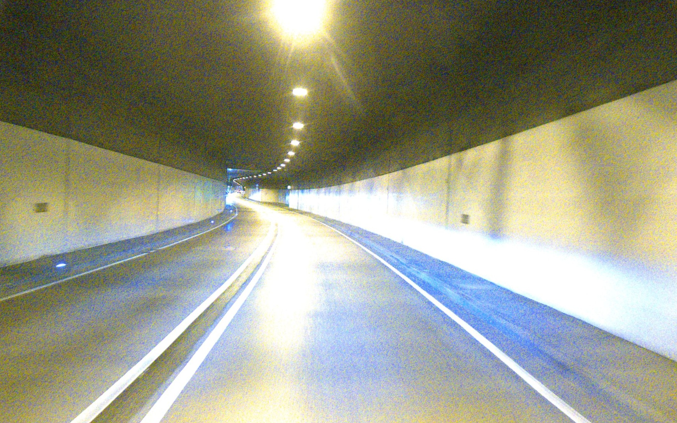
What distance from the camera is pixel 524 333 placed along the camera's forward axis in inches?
272

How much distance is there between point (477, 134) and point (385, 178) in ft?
44.1

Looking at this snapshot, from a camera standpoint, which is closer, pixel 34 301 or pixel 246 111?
pixel 34 301

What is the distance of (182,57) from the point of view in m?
14.7

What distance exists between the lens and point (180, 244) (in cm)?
2112

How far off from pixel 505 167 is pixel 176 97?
42.9 ft

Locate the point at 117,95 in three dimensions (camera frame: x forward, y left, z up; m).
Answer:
(18.35, 6.81, 3.39)

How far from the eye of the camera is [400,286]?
37.3ft

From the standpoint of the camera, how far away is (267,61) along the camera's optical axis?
1505 cm

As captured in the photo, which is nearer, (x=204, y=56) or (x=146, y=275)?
(x=146, y=275)

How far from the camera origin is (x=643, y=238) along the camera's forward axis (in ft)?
21.2

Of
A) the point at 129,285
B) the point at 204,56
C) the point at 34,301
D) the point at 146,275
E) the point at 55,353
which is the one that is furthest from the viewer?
the point at 204,56

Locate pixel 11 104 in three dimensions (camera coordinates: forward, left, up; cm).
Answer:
(1173, 644, 201)

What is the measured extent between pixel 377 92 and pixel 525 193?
981cm

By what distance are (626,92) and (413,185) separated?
13.5 m

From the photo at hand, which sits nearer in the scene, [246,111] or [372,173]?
[246,111]

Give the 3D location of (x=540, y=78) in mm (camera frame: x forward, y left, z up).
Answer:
(9600, -3250, 2042)

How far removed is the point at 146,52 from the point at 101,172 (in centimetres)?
455

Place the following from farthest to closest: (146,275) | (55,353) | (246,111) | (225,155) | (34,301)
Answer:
(225,155) > (246,111) > (146,275) > (34,301) > (55,353)

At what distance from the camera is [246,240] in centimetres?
2409

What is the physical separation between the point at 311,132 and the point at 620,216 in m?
22.4

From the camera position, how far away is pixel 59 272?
39.8ft

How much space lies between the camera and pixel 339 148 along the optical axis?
39.6 metres
